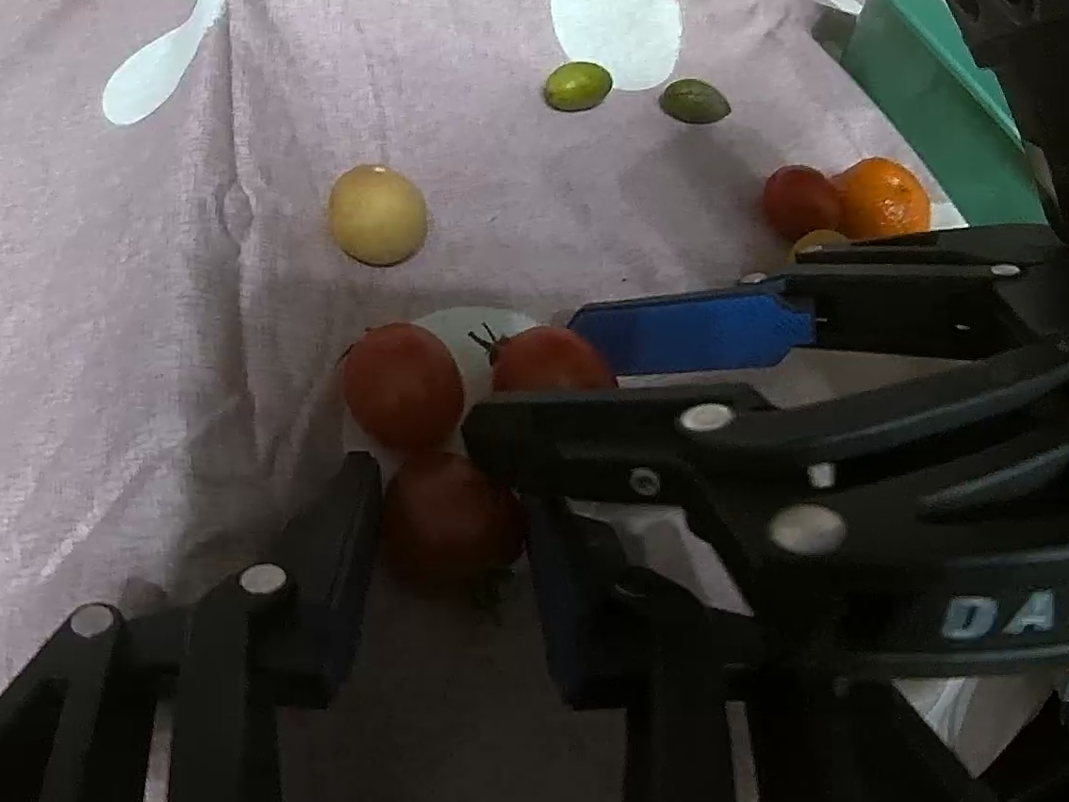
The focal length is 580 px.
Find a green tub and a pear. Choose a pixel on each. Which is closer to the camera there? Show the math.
Green tub: pixel (917, 58), depth ~ 17.2 cm
Pear: pixel (378, 214), depth ~ 14.6 cm
Depths: 14.6 < 17.2
Closer: pear
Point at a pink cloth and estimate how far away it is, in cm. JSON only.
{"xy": [77, 275], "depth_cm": 14.2}
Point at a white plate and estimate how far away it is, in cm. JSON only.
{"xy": [455, 324], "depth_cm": 15.4}
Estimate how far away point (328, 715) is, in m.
0.09
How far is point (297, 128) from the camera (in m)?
0.17
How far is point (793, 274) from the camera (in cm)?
11.6
